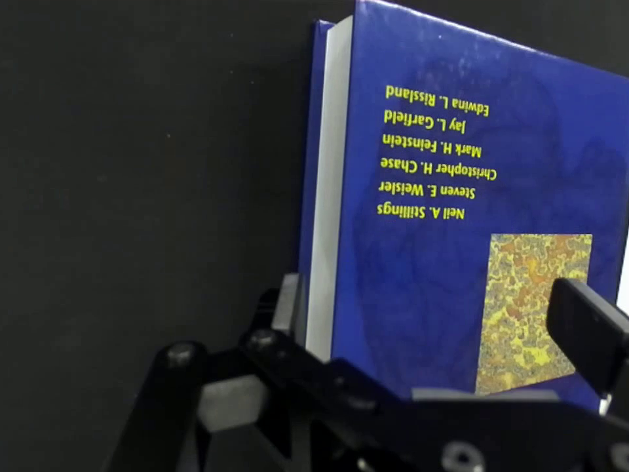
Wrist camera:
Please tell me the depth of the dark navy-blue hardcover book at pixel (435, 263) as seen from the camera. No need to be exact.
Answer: 7 in
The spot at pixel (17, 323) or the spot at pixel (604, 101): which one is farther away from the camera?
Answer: the spot at pixel (604, 101)
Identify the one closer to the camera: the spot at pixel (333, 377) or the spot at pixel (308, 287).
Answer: the spot at pixel (333, 377)
